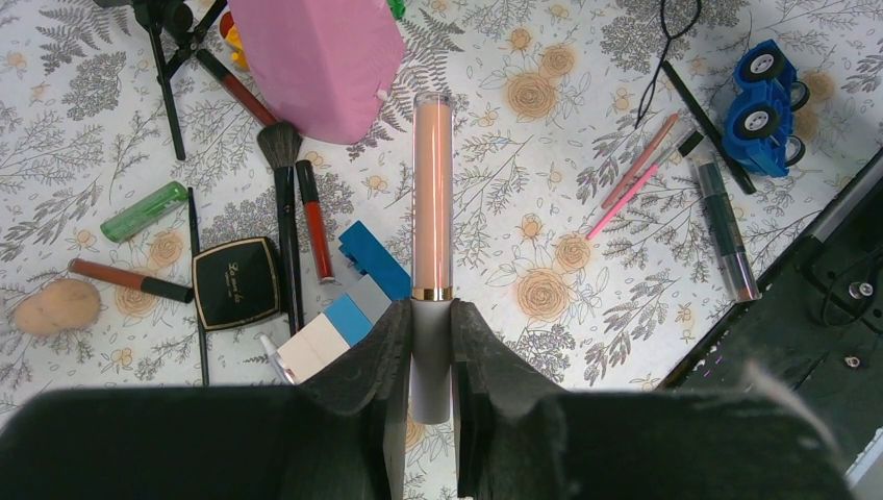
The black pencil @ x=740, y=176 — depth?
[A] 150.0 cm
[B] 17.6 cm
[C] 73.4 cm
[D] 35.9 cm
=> D
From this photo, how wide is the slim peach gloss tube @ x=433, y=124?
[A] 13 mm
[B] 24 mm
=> A
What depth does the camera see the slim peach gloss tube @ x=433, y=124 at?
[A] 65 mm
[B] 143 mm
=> B
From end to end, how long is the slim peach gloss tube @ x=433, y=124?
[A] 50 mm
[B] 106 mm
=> B
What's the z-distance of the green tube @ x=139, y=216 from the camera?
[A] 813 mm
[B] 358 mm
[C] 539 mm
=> B
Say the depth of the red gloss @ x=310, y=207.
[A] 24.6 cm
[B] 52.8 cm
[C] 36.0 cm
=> C
